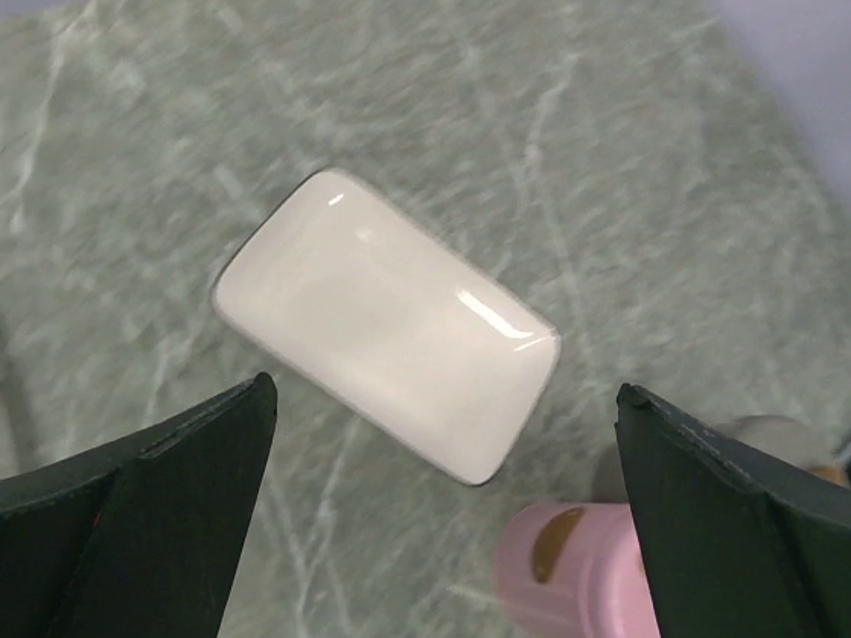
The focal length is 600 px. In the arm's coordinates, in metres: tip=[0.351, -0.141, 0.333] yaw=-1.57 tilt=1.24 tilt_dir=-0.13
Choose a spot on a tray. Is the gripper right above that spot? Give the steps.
Tray: pixel (387, 325)
Spot straight below the gripper: (306, 480)
Error right in the picture ≈ 0.048 m
Error up in the picture ≈ 0.122 m
Picture right, in the arm's axes = (cos(yaw), sin(yaw)) = (cos(-1.57), sin(-1.57)) = (0.001, -1.000)
Picture up, in the arm's axes = (-sin(yaw), cos(yaw)) = (1.000, 0.001)
Move = error right * picture right + error up * picture up = 0.048 * (0.001, -1.000) + 0.122 * (1.000, 0.001) = (0.122, -0.048) m
New position = tip + move = (0.351, -0.141) + (0.122, -0.048) = (0.473, -0.189) m
Length of the move = sqrt(0.122^2 + (-0.048)^2) = 0.131 m
Lined up (within 0.02 m)? 0.131 >= 0.02, so no
